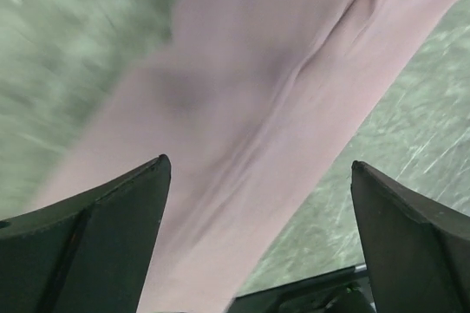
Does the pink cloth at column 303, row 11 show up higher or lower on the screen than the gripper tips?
Higher.
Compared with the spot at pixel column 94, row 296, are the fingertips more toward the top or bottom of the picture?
Top.
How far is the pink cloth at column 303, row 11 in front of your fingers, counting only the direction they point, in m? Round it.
0.12 metres.
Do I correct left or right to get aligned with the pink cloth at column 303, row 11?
Right.
